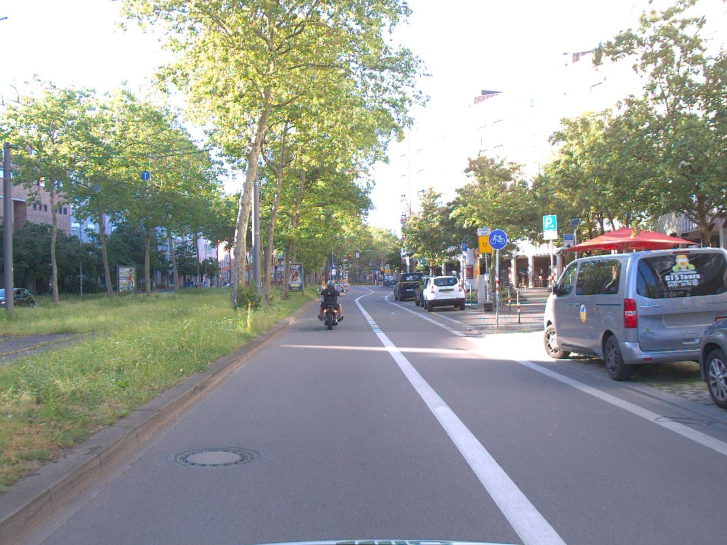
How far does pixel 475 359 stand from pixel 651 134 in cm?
1108

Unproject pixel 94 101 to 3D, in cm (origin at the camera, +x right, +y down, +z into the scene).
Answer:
(-1581, -956, 4285)

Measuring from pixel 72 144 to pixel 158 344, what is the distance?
35.1 metres

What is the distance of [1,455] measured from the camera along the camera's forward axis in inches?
218

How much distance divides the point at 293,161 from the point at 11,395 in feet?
112

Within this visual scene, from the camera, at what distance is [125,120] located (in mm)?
49239

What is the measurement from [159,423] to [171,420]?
0.53 m

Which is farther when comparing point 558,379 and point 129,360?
point 558,379

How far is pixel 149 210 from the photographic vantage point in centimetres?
5998

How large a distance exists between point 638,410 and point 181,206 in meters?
58.0

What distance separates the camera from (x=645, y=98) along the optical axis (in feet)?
73.8

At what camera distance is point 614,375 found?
1136 cm

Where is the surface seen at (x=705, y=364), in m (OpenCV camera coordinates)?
(4.22, 1.08, 9.10)

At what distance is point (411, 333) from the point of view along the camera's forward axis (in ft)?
74.6

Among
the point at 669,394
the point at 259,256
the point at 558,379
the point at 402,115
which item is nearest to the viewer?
the point at 669,394

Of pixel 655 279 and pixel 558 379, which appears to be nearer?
pixel 655 279

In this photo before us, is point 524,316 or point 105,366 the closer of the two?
point 105,366

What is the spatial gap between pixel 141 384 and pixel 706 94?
64.4 ft

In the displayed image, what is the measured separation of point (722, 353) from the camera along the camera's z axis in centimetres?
866

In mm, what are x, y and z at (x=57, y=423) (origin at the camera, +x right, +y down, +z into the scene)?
(-2841, 1335, 6781)

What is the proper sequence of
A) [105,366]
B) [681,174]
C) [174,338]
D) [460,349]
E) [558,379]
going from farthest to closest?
[681,174]
[460,349]
[174,338]
[558,379]
[105,366]

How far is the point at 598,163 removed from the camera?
23793 mm

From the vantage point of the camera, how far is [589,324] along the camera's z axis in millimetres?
12376
